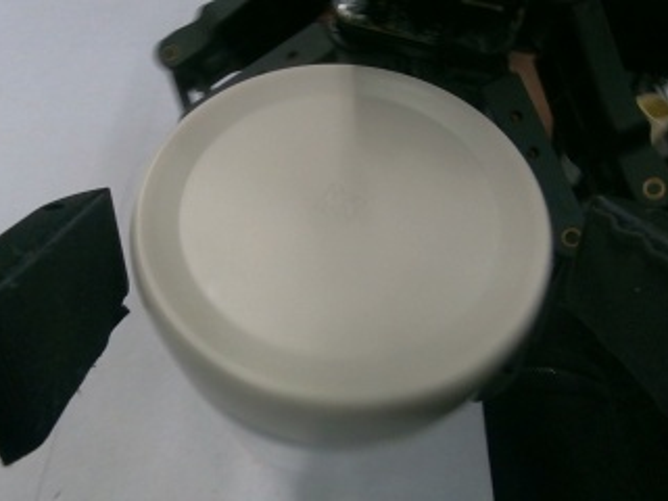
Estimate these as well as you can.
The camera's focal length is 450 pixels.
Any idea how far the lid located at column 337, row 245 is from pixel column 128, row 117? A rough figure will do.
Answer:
In the real scene, the lid located at column 337, row 245 and pixel column 128, row 117 are separated by 11in, point to point.
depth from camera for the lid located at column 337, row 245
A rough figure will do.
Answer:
Looking through the camera, the lid located at column 337, row 245 is about 3in away.
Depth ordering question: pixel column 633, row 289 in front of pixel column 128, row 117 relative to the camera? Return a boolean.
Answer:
True
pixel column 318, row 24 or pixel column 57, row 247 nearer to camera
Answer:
Depth-wise, of pixel column 318, row 24 and pixel column 57, row 247, the nearer is pixel column 57, row 247.
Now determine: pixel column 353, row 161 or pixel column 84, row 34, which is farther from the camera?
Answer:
Comparing pixel column 84, row 34 and pixel column 353, row 161, the more distant object is pixel column 84, row 34.
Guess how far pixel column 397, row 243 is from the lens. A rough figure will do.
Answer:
Along the camera's viewing axis, pixel column 397, row 243 is 3in out.
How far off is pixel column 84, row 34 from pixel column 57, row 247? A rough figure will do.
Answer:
Taking depth into account, pixel column 57, row 247 and pixel column 84, row 34 are 14in apart.
